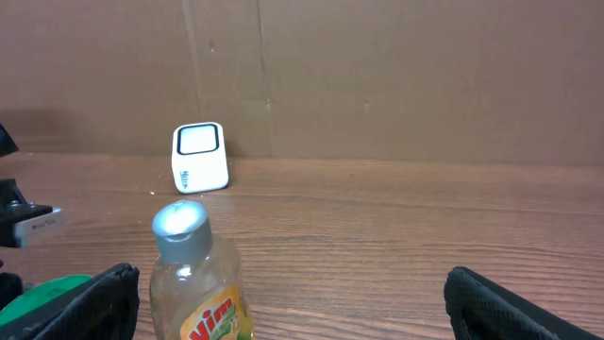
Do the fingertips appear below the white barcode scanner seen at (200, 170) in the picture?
yes

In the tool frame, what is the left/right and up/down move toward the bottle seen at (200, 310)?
left 5.8 cm; down 7.8 cm

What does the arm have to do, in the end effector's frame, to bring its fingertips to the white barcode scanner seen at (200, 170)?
left 16.8 cm; down 14.3 cm; forward 39.1 cm

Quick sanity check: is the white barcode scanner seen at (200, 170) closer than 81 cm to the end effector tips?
yes

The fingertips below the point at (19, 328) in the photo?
no

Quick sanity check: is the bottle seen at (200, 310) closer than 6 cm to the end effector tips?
no

